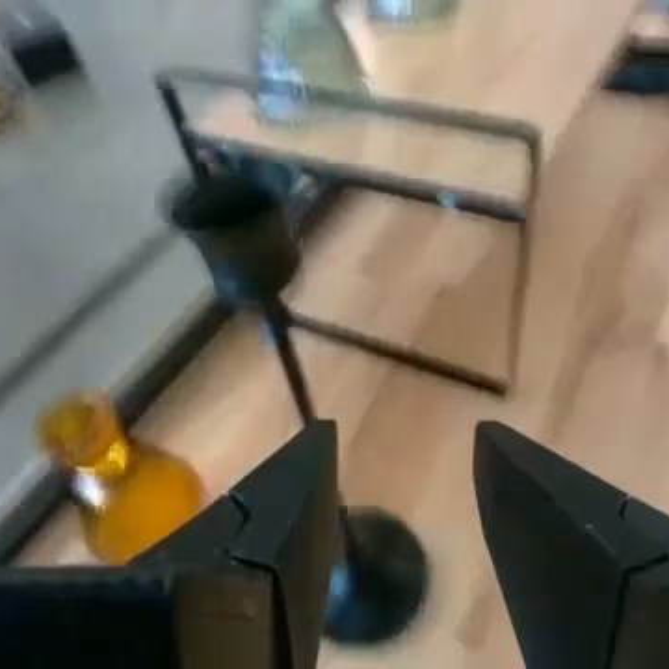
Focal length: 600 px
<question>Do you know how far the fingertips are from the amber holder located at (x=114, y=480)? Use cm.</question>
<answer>approx. 24.2 cm</answer>
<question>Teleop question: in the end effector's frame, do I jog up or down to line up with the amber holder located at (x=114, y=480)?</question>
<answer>down</answer>
